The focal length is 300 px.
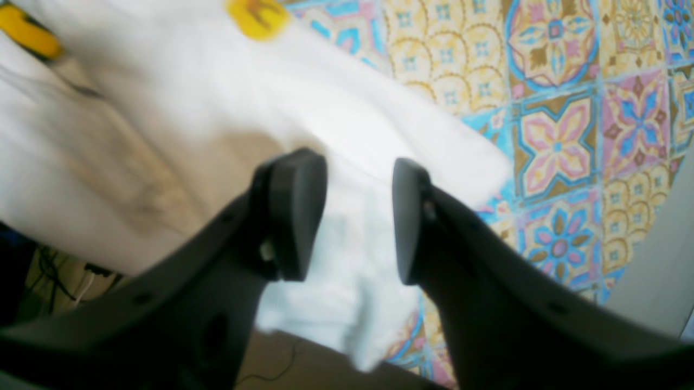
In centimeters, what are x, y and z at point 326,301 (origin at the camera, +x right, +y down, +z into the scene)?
(-1.4, 7.1, 20.0)

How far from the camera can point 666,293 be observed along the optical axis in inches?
12.42

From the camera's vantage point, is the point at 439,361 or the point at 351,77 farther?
the point at 439,361

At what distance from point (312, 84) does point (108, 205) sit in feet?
0.411

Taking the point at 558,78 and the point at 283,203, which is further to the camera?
the point at 558,78

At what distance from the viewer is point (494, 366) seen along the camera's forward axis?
65 mm

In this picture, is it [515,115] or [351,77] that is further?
[515,115]

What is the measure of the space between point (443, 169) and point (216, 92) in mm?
143

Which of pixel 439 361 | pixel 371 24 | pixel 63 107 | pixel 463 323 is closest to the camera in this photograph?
pixel 463 323

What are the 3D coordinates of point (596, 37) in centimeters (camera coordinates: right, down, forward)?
(20.1, -12.7, 23.5)

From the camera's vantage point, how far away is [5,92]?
0.138m

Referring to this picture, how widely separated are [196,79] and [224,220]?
10.5cm

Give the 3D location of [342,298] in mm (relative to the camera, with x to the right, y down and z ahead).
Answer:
(-3, 69, 199)

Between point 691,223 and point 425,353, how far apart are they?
317 mm

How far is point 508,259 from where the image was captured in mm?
66

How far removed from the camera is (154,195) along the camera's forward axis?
6.24 inches

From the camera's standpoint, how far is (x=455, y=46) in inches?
8.24

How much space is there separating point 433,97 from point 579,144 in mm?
142

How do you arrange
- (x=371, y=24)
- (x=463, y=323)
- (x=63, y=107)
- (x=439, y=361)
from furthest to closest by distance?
(x=439, y=361) → (x=371, y=24) → (x=63, y=107) → (x=463, y=323)

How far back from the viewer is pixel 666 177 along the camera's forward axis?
28.2cm

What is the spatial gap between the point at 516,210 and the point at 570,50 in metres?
0.132

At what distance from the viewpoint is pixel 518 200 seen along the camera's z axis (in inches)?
9.63

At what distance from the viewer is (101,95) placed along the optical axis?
146mm
